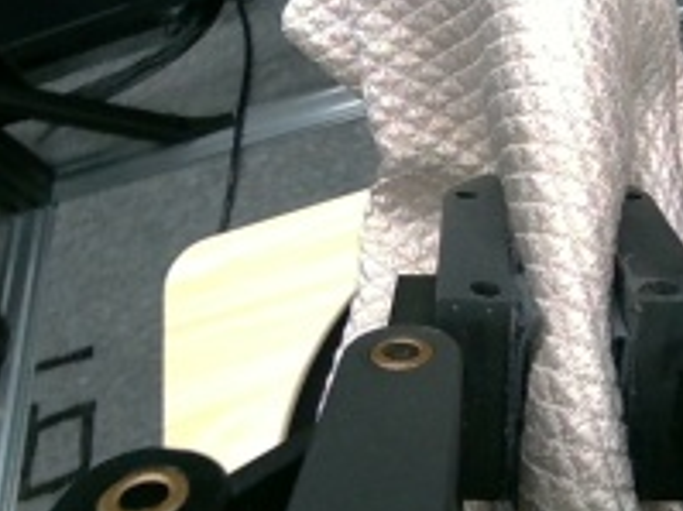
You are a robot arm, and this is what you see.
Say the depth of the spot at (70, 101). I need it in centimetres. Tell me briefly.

From the lens, the spot at (70, 101) is about 126.2 centimetres away.

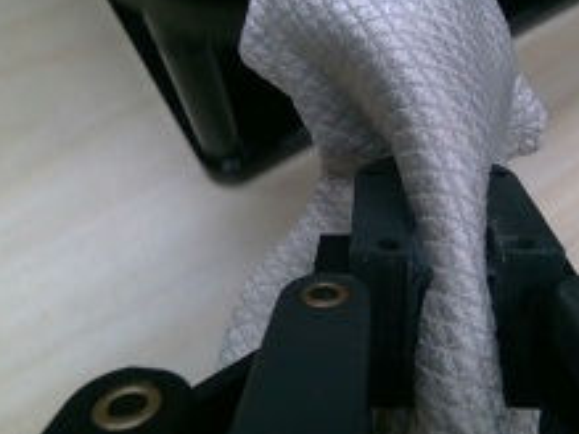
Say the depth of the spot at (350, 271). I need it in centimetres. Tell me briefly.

From the lens, the spot at (350, 271) is about 8.1 centimetres away.

